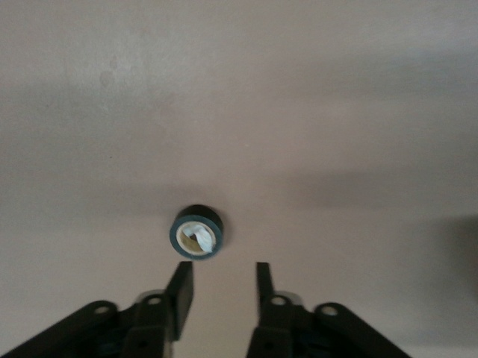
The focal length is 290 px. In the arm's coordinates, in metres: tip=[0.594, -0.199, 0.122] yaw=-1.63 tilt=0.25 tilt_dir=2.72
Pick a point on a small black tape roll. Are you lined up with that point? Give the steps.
Small black tape roll: pixel (196, 218)
Spot straight below the gripper: (241, 207)
Offset right in the picture ≈ -0.041 m
Offset up in the picture ≈ -0.004 m
Picture right, in the arm's axes = (cos(yaw), sin(yaw)) = (cos(-1.63), sin(-1.63)) = (-0.059, -0.998)
Picture up, in the arm's axes = (-sin(yaw), cos(yaw)) = (0.998, -0.059)
Move = offset right * picture right + offset up * picture up = -0.041 * (-0.059, -0.998) + (-0.004) * (0.998, -0.059) = (-0.002, 0.041) m
Target = tip + move = (0.594, -0.199) + (-0.002, 0.041) = (0.592, -0.158) m
Length of the move = sqrt((-0.002)^2 + 0.041^2) = 0.041 m
Lined up (within 0.02 m)? 0.041 >= 0.02, so no
